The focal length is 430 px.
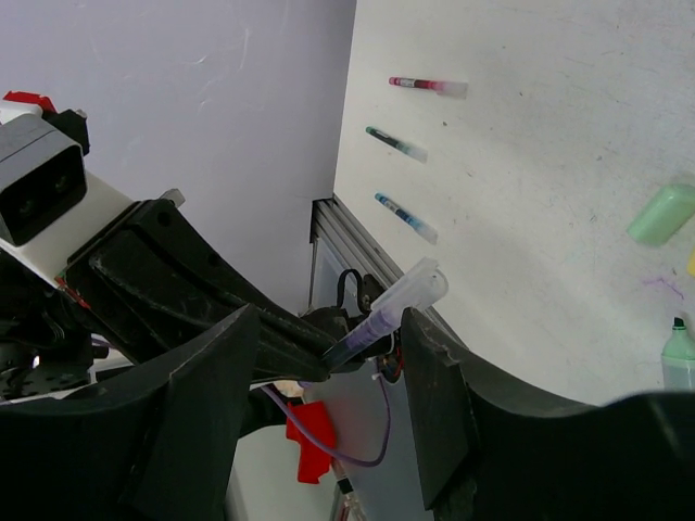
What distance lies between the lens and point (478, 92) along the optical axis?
0.412 meters

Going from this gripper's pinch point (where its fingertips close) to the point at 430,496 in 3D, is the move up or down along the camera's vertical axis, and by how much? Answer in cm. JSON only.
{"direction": "down", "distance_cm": 3.7}

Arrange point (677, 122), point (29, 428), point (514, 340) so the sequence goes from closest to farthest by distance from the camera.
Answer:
point (29, 428), point (677, 122), point (514, 340)

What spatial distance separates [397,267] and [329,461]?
0.587 m

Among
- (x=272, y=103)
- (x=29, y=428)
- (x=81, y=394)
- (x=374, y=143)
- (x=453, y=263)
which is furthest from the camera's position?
(x=272, y=103)

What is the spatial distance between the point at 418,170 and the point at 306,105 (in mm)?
286

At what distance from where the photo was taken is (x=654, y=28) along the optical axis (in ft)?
0.879

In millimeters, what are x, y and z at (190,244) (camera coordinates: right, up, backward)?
(-81, 11, -219)

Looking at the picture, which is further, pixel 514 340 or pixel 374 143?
pixel 374 143

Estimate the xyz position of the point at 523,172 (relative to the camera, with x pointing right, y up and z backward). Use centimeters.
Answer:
(15.7, 8.5, -37.8)

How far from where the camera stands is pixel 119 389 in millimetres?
76

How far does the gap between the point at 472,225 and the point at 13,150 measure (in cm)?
38.6

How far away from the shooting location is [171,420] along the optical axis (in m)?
0.075

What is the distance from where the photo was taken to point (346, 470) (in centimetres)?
92.4

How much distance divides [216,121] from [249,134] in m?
0.056

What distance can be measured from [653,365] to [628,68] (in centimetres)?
20.6

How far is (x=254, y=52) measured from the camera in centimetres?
62.6

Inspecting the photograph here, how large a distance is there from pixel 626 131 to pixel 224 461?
0.324 meters

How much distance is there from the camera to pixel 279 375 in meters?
0.225

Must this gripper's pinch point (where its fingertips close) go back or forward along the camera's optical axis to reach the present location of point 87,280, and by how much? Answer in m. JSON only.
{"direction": "forward", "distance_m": 0.047}

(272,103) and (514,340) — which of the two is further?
(272,103)

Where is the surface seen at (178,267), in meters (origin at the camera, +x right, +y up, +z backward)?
(-0.085, 0.000, -0.214)

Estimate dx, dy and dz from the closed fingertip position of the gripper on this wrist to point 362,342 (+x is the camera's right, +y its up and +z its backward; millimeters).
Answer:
(13, -16, -35)

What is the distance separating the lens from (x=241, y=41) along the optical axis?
610mm

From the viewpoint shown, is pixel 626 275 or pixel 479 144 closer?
pixel 626 275

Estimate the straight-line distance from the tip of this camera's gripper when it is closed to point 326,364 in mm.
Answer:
75

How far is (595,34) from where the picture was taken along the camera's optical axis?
30.1 cm
